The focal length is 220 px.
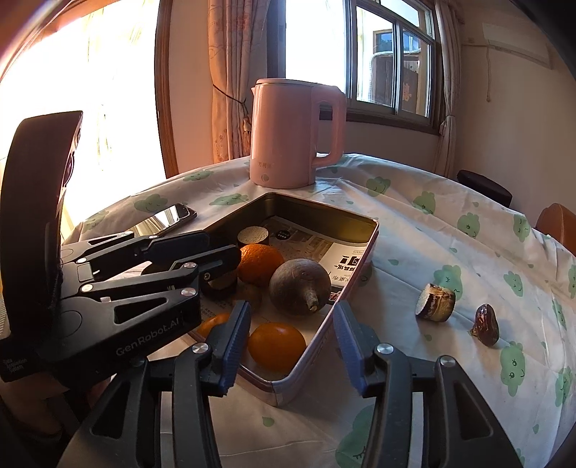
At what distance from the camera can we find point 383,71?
119.6 cm

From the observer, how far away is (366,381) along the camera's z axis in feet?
0.212

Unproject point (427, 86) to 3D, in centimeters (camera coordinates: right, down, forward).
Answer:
(132.2, -155.6, 138.5)

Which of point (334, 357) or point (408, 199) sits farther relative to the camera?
point (408, 199)

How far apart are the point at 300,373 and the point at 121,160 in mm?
1167

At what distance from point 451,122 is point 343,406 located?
2.439m

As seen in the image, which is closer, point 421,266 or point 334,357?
point 334,357

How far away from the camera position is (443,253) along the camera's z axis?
24.3 cm

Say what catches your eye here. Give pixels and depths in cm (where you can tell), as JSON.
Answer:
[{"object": "phone", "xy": [169, 218], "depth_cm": 30.9}, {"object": "pink kettle", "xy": [297, 133], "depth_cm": 36.3}, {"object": "metal tin", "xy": [363, 261], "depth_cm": 18.1}, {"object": "round purple-brown fruit", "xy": [300, 287], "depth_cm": 15.4}, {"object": "dried date", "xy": [486, 325]}]

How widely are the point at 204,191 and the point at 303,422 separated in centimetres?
40.1

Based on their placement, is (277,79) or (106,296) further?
(277,79)

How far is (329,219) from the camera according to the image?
0.861ft

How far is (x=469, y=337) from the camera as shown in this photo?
5.78 inches

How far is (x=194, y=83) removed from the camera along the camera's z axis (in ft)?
2.352

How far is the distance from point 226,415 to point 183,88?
1.112 metres

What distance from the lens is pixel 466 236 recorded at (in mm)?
275

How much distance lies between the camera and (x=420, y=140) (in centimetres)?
157.3

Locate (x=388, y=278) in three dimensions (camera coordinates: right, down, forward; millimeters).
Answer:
(104, 32, 219)
